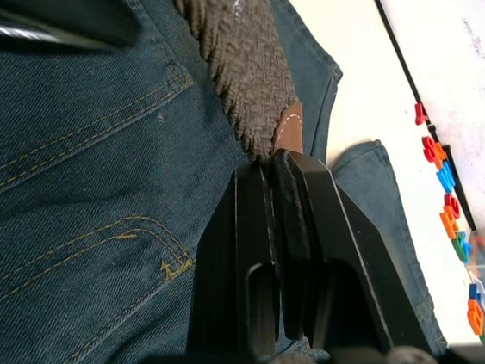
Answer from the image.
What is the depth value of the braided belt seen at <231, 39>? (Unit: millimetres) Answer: ~77 millimetres
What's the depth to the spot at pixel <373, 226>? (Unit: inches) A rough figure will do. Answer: ~3 inches
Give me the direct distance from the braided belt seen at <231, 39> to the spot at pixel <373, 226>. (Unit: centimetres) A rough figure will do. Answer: ~5 centimetres
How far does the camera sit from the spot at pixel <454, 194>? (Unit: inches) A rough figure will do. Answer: ~24 inches
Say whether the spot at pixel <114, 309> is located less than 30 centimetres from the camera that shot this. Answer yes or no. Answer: yes
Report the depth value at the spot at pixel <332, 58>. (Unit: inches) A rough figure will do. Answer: ~16 inches
